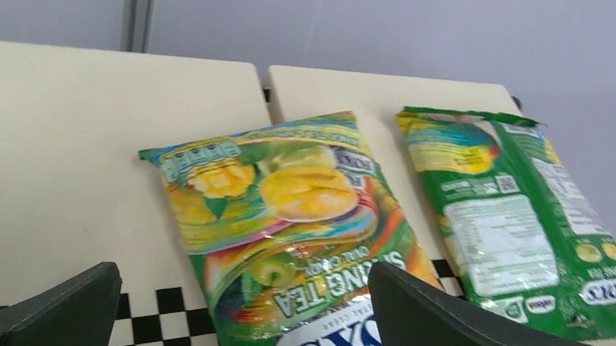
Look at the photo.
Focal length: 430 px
Tell me the sideways offset of the green bag at pixel <547, 272> relative to the end effector.
a. 174 mm to the right
b. 174 mm to the left

a. 174 mm to the right

Given the gripper's current pointing direction, how far ahead of the fingertips is the green bag at pixel <547, 272>?
a. 52 mm
b. 13 mm
c. 102 mm
d. 26 mm

a. 52 mm

